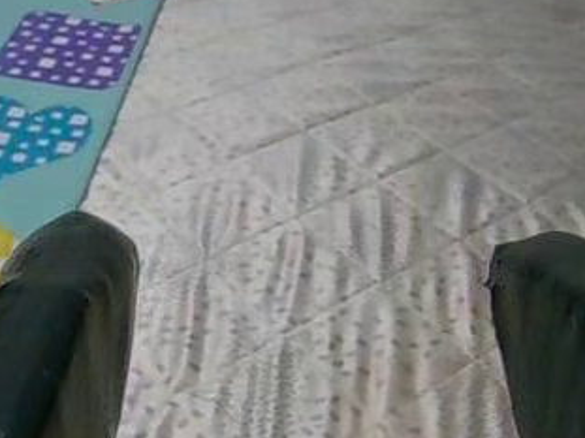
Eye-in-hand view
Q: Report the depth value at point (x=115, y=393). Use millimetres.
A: approx. 87 millimetres
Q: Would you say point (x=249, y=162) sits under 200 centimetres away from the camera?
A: yes
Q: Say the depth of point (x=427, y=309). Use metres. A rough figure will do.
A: approx. 0.58 metres
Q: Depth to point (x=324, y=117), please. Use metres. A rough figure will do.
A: approx. 0.75 metres
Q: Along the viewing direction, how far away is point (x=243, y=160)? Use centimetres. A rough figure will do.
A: approx. 69 centimetres
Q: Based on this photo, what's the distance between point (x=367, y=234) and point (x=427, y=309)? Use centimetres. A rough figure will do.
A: approx. 9 centimetres
